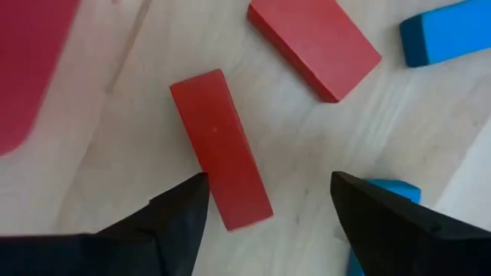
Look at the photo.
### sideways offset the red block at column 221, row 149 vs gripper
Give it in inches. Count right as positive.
-0.9

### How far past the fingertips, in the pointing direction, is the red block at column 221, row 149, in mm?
7

